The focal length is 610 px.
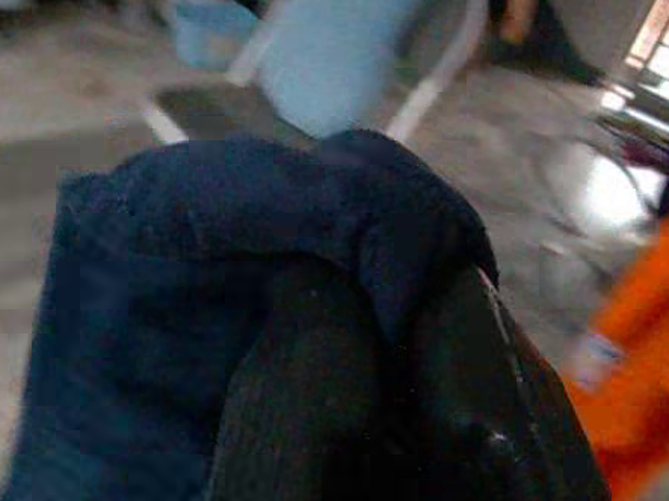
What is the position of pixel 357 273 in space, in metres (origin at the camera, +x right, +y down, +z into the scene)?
(0.003, 0.003, 0.076)

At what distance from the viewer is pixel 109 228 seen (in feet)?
0.317

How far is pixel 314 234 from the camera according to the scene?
7.9 centimetres

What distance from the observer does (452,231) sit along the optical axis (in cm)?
7.9

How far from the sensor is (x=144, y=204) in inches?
3.69

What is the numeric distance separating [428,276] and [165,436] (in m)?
0.063

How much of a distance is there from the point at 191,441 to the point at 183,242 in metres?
0.041

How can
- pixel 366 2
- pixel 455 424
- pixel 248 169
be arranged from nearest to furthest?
pixel 455 424, pixel 248 169, pixel 366 2

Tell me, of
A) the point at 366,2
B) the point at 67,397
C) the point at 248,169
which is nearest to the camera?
the point at 248,169

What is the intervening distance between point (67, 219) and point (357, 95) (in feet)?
2.951

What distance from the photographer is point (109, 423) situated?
4.42 inches

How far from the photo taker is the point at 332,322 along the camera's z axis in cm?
6.8

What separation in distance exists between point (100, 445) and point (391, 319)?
0.233 feet

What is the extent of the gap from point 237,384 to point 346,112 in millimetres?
938

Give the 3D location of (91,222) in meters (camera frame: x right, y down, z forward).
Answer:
(-0.039, -0.005, 0.098)

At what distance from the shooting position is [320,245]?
3.11 inches

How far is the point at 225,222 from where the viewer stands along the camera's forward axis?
0.087m

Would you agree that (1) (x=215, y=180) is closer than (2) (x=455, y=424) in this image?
No

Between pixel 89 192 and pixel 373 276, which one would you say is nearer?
pixel 373 276

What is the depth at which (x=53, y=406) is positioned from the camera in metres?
0.116

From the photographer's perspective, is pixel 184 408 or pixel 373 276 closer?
pixel 373 276

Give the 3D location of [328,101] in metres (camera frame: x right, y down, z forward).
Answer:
(-0.010, -0.236, 0.970)

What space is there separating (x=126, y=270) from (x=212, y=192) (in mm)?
21
